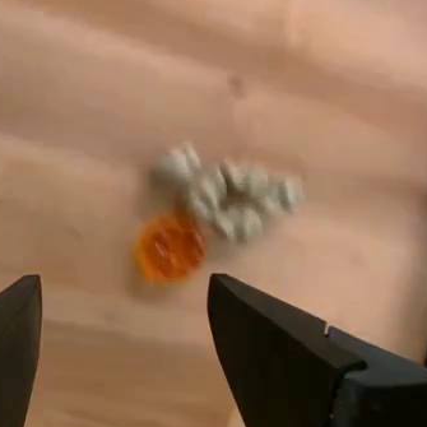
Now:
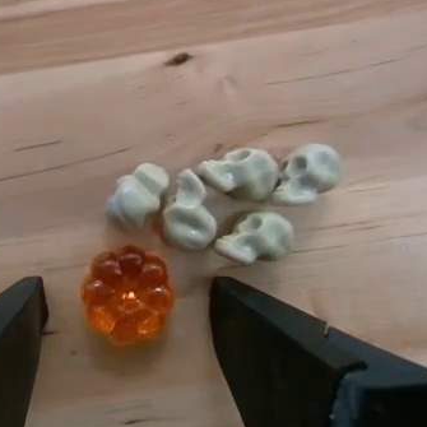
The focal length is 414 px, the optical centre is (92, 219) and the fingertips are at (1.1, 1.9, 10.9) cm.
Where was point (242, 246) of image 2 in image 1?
[229, 225]
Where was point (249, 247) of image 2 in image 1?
[232, 227]
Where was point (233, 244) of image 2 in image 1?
[226, 222]
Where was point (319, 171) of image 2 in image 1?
[290, 197]
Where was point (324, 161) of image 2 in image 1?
[293, 192]
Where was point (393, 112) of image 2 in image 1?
[344, 178]
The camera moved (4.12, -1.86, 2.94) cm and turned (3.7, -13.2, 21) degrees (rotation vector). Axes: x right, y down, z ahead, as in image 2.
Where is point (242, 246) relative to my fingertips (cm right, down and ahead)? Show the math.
Match in image 1: (229, 225)
Lens distortion: small
Corrected for the turn = (229, 225) rotated by (-3.7, 13.2, -21) degrees = (340, 180)
Parallax in x = 340 - 242 = 98 px
Pixels from centre = 340 - 92 = 248 px
Depth = (focal length * move right - pixels from centre * move ahead) / parallax = (414 * 4.12 - 248 * 2.94) / 98 = (1705.68 - 729.12) / 98 = 976.56 / 98 = 10.0 cm
Right of the camera = (x - centre x) * depth / focal length = (242 - 92) * 10.0 / 414 = 3.6 cm
Down from the camera = (y - centre y) * depth / focal length = (246 - 219) * 10.0 / 414 = 0.7 cm
Offset = (right, down, depth) - fingertips = (3.6, 0.7, 10.0) - (1.1, 1.9, 10.9) = (2.5, -1.2, -0.9) cm
Would closing now pinch that exact spot? maybe
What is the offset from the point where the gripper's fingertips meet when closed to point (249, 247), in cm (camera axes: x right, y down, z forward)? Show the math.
Match in image 1: (232, 227)
Lens distortion: small
Corrected for the turn = (232, 227) rotated by (-3.7, 13.2, -21) degrees = (345, 181)
Parallax in x = 345 - 249 = 96 px
Pixels from centre = 345 - 92 = 253 px
Depth = (focal length * move right - pixels from centre * move ahead) / parallax = (414 * 4.12 - 253 * 2.94) / 96 = (1705.68 - 743.82) / 96 = 961.86 / 96 = 10.0 cm
Right of the camera = (x - centre x) * depth / focal length = (249 - 92) * 10.0 / 414 = 3.8 cm
Down from the camera = (y - centre y) * depth / focal length = (247 - 219) * 10.0 / 414 = 0.7 cm
Offset = (right, down, depth) - fingertips = (3.8, 0.7, 10.0) - (1.1, 1.9, 10.9) = (2.7, -1.2, -0.9) cm
Would closing now pinch that exact spot? maybe
